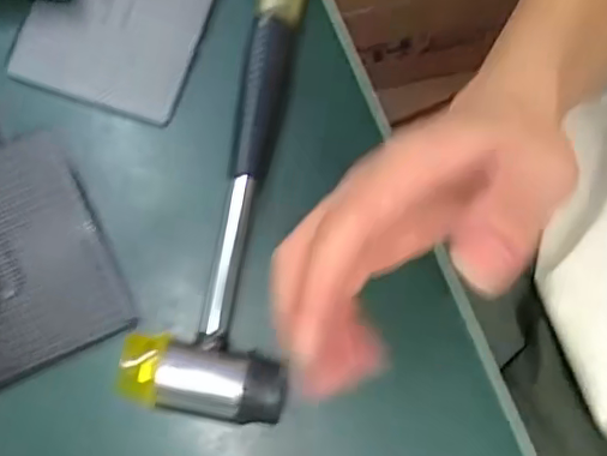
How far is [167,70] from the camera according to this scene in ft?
1.20

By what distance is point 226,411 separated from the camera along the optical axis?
1.023 ft

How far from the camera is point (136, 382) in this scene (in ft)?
1.02

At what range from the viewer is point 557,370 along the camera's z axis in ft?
1.54

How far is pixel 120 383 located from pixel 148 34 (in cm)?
19.4

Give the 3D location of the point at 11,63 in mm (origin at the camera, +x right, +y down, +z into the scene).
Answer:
(-163, -92, 359)

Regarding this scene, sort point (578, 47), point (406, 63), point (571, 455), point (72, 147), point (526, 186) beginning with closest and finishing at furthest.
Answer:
point (526, 186) < point (72, 147) < point (578, 47) < point (571, 455) < point (406, 63)

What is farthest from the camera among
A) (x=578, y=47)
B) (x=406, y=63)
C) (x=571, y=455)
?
(x=406, y=63)

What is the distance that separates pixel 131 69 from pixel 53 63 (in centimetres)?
4.4

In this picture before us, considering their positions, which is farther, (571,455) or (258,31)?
(571,455)

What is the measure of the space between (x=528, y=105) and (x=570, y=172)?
0.151 ft

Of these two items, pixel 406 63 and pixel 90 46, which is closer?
pixel 90 46

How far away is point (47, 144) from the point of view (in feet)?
1.12

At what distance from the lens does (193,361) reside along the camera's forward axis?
0.32 m

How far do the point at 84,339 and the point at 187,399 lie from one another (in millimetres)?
65

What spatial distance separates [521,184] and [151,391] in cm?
18.7

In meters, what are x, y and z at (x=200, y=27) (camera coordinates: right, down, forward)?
(-0.058, -0.114, 0.374)

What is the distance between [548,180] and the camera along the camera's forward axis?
24.6cm

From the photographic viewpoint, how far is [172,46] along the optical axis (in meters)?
0.37

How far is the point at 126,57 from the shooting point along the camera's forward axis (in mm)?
371

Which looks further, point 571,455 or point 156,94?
point 571,455

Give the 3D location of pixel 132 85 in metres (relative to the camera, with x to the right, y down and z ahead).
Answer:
(-0.096, -0.080, 0.367)

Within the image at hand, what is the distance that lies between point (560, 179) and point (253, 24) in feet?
0.62
